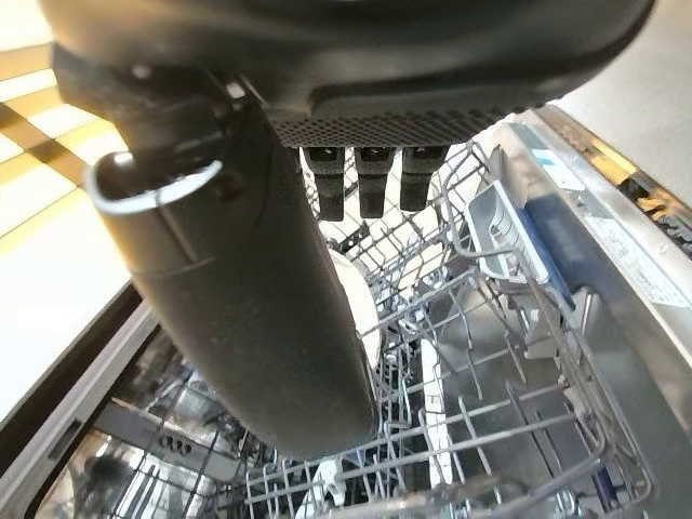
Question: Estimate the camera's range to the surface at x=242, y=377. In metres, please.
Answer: 0.074 metres

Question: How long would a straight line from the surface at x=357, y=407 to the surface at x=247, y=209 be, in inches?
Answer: 2.5 inches

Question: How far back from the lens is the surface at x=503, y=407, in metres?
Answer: 0.262 metres

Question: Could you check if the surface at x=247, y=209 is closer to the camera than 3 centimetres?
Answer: no

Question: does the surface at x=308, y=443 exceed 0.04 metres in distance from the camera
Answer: yes

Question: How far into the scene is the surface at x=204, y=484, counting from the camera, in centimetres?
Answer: 39.2 centimetres

